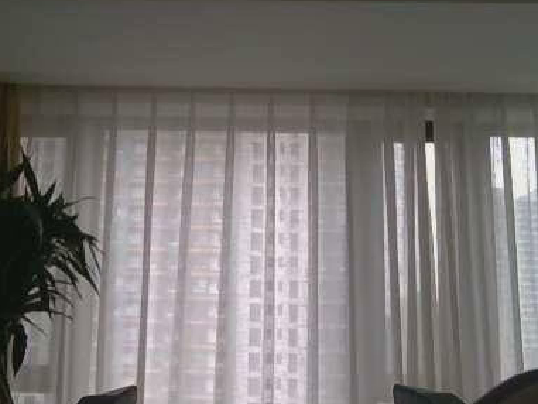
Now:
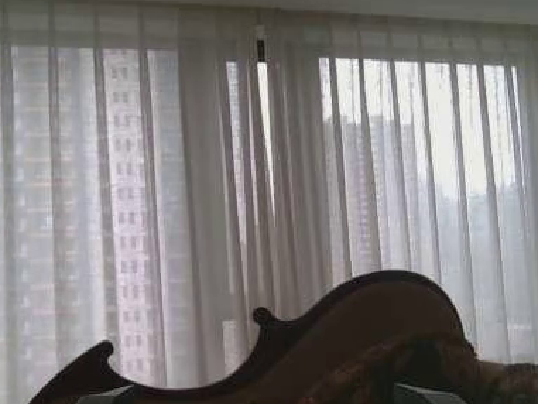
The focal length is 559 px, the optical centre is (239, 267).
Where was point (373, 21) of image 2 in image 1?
out of view
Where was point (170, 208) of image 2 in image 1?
[330, 283]
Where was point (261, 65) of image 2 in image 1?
[429, 146]
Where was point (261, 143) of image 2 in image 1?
[427, 222]
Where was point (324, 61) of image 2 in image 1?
[495, 140]
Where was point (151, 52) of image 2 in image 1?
[321, 135]
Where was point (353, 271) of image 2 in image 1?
[526, 363]
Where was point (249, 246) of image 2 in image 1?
[409, 326]
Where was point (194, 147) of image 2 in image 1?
[357, 225]
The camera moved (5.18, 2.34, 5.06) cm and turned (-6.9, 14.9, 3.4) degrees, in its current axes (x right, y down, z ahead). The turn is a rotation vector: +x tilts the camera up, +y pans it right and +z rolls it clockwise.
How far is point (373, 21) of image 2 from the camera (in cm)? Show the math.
Same point in image 1: out of view, so can't triangulate
Depth by eye: about 282.2 cm
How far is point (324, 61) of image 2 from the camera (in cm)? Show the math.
Same point in image 1: (495, 140)
Lens distortion: small
Corrected for the turn = (495, 140) rotated by (6.9, -14.9, -3.4) degrees = (331, 69)
Disparity in y = 69 - 61 = 8 px, too small to triangulate
Depth by eye: about 274.7 cm
